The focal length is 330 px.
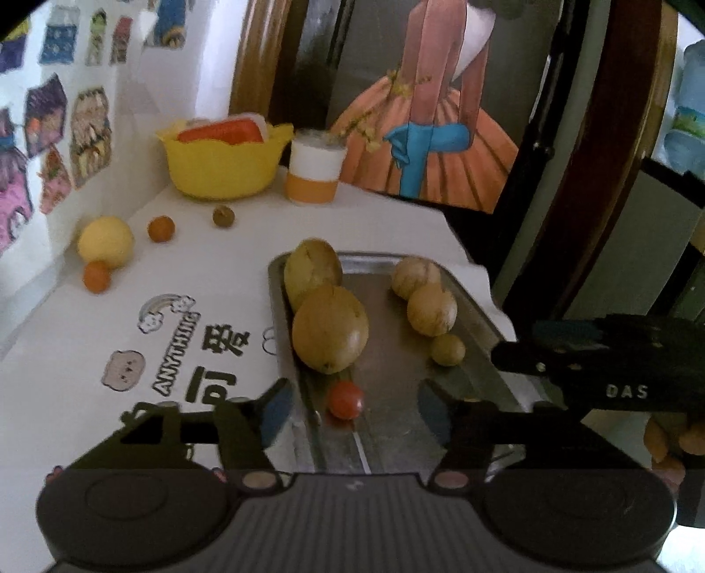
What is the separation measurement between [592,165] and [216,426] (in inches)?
40.81

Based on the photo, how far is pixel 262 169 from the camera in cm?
42.0

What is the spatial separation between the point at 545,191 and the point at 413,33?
0.66 metres

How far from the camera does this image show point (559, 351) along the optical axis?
159mm

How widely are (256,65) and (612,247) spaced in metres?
0.90

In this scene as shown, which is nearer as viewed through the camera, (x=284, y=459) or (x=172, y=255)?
(x=284, y=459)

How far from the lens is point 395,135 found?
0.79m

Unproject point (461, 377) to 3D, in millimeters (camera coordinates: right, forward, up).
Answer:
(91, 263, -61)

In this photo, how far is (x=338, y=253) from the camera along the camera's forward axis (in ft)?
1.17

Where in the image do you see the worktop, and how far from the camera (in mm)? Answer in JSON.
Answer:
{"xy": [361, 221], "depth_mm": 478}

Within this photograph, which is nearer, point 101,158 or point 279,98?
point 101,158

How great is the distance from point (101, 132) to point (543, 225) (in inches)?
44.49

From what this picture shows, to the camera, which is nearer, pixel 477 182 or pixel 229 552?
pixel 229 552

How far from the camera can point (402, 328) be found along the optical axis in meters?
0.30

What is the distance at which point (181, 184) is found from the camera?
395 mm

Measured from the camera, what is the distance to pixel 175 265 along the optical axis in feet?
1.00

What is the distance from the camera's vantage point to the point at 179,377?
206 millimetres

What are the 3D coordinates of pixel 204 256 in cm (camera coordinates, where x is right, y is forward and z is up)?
(-16.4, 32.7, 5.3)
